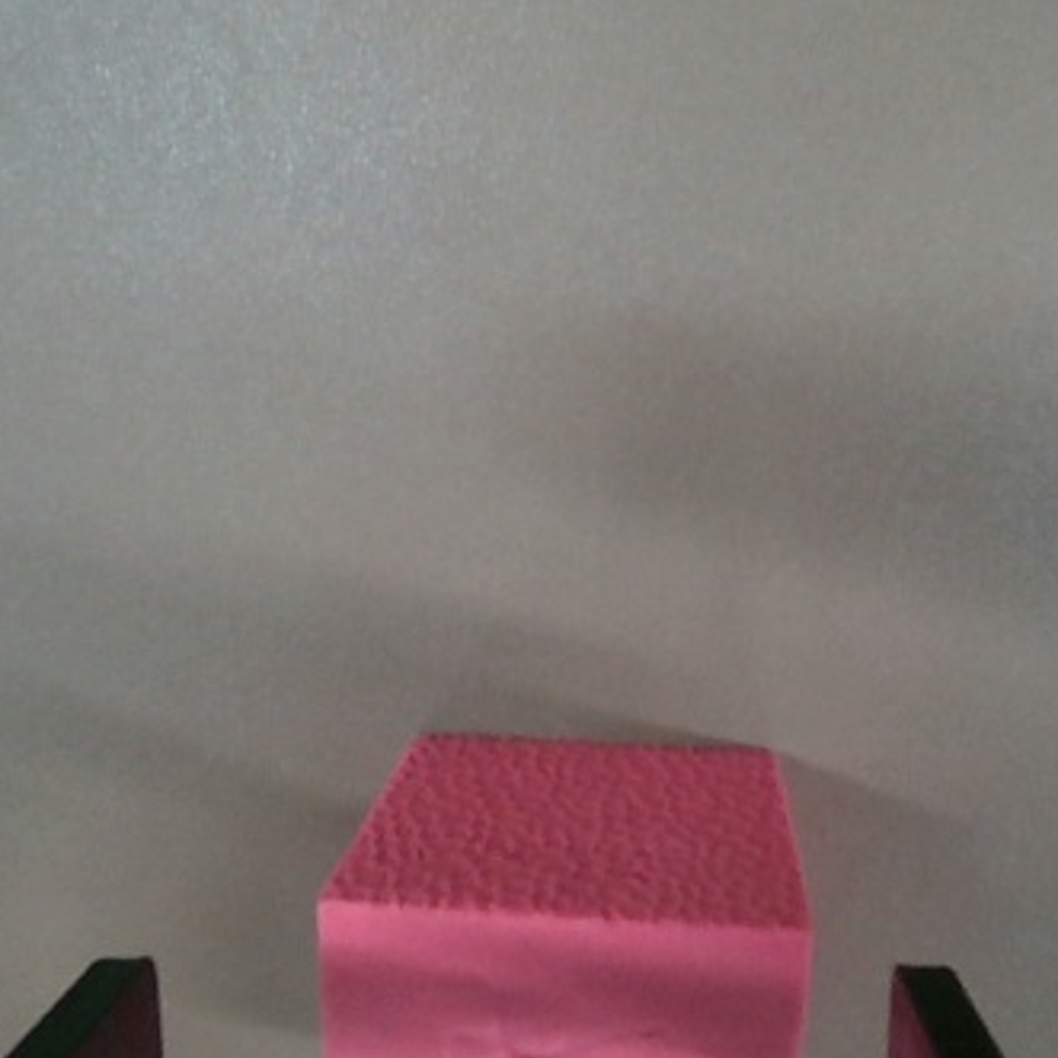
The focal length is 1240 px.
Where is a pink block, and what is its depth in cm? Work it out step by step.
Location: (567, 928)
Endpoints: (324, 1029), (803, 1029)
Size in the image = 803 − 324 = 479 px
Physical size ≈ 5.8 cm
Distance from the camera = focal length × physical size ÷ size in the image = 1240 × 5.8 ÷ 479 = 15.0 cm
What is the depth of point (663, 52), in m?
0.18
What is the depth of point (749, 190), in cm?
18.6
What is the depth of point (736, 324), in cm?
19.0
